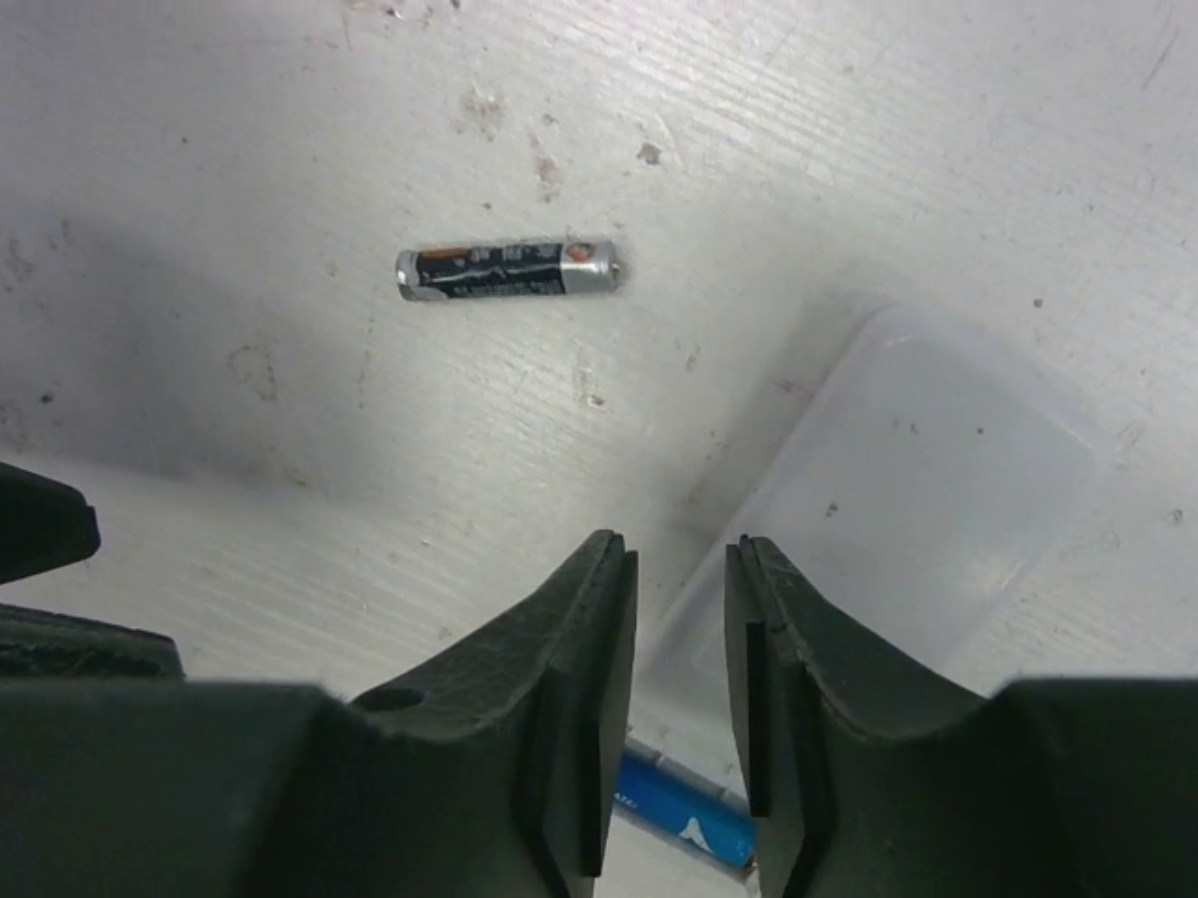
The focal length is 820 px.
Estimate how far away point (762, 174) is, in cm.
15.7
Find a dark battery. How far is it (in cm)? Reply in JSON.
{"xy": [498, 270], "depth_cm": 16.0}
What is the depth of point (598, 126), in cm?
15.6
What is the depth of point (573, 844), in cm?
9.0
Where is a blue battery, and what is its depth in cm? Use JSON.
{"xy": [691, 814], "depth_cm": 18.2}
